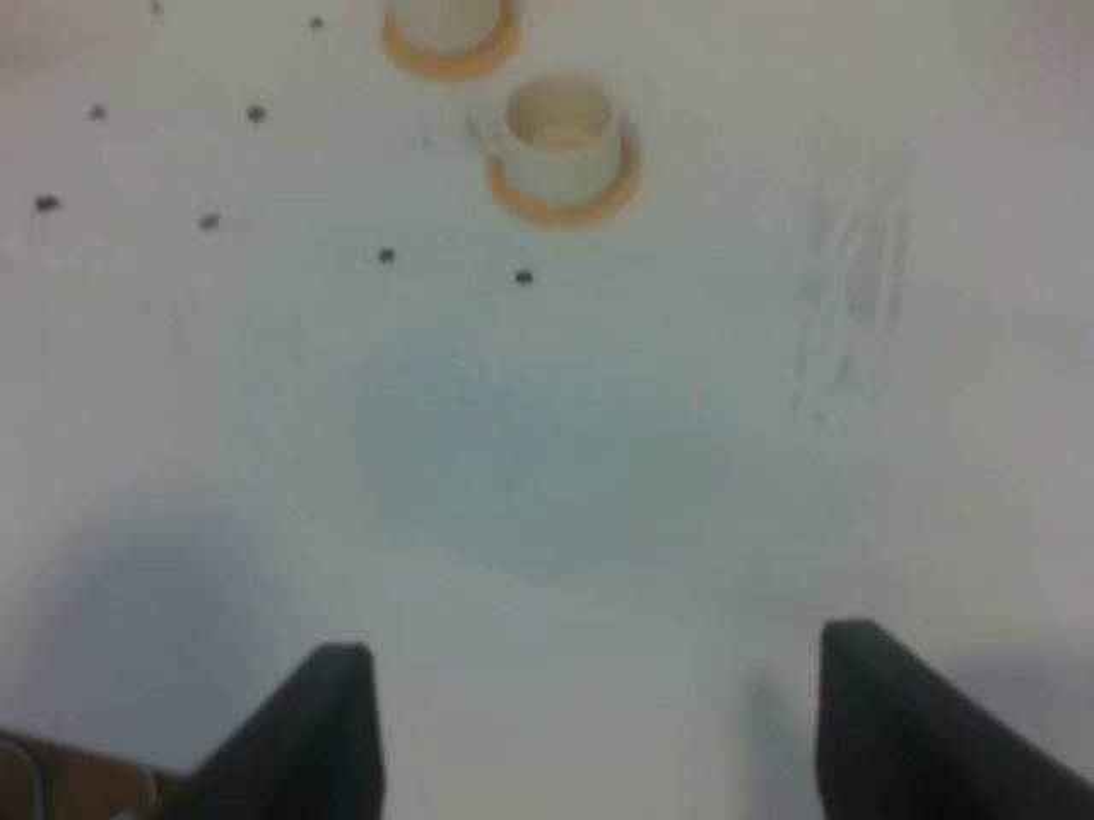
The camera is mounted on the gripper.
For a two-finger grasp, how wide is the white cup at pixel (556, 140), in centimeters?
6.0 centimetres.
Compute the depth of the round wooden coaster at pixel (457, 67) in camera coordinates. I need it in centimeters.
53.3 centimetres.
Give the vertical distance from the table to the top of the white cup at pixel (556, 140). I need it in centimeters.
4.6 centimetres.
